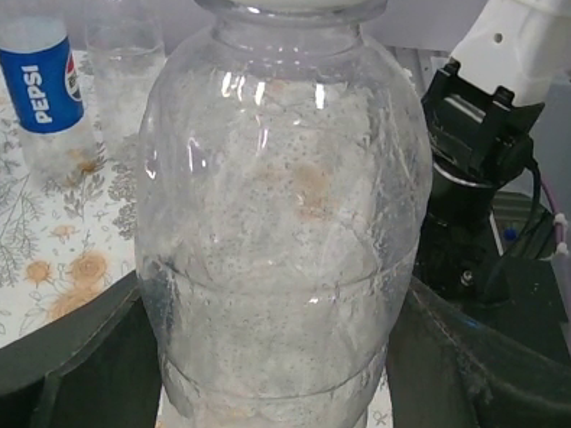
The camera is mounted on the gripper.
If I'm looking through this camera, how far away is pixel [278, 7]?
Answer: Around 8.1cm.
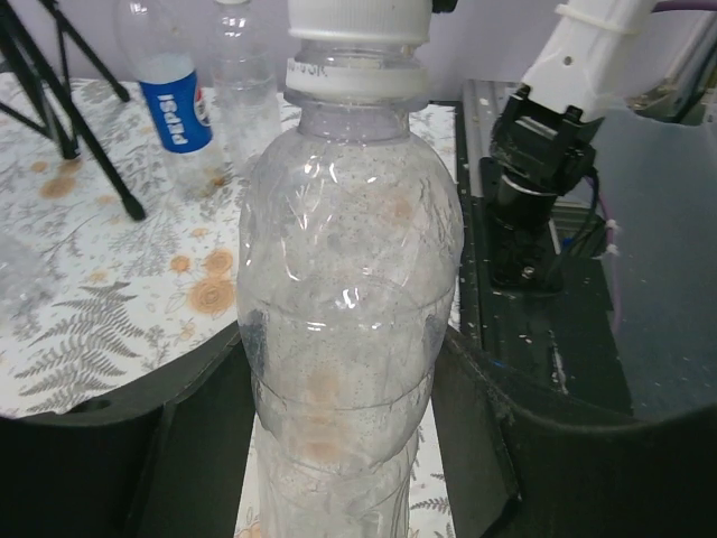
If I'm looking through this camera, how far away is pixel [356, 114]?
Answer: Around 9.3cm.
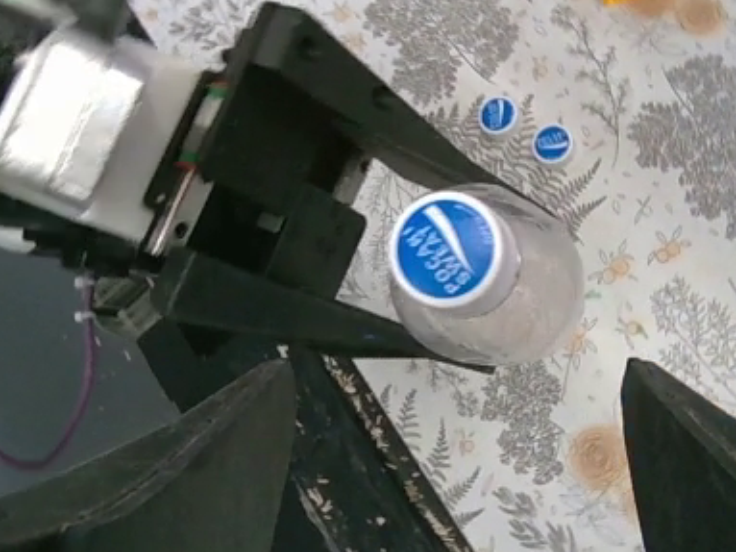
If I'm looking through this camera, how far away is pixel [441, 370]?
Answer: Around 54.0cm.
